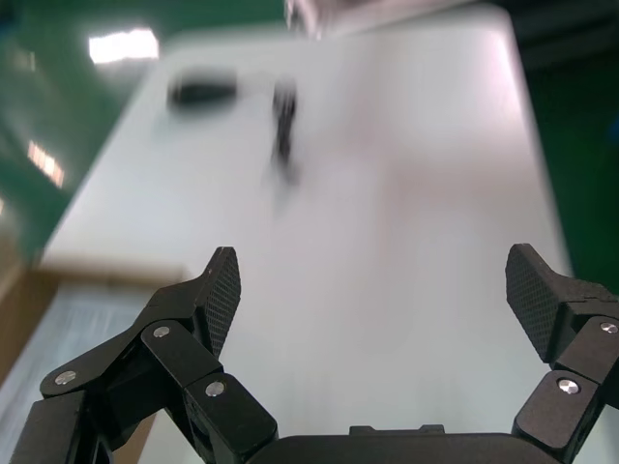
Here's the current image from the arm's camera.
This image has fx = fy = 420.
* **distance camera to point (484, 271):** 0.4 m.
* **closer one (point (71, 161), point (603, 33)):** Point (603, 33).
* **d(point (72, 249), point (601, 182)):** 1.5 m.
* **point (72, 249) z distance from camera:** 0.5 m.
